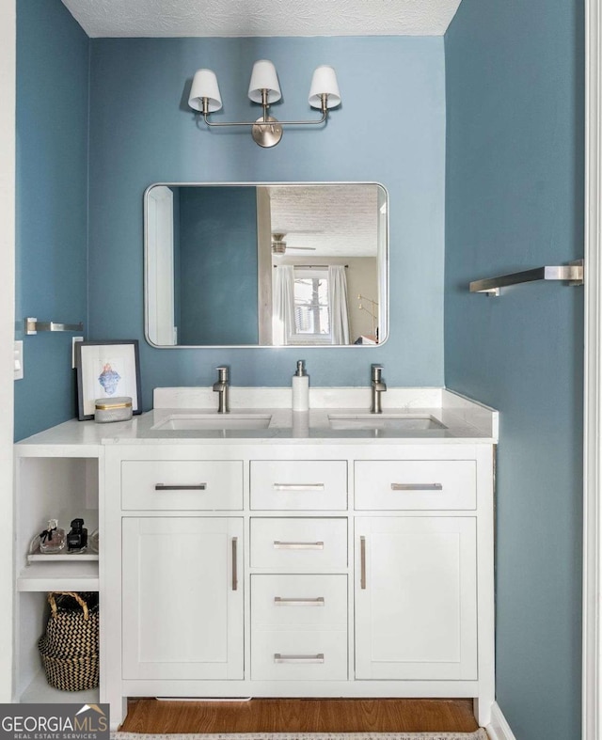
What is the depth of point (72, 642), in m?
1.724
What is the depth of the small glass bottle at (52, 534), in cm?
174.0
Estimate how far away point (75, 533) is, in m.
1.772
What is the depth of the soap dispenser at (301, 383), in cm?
211.3
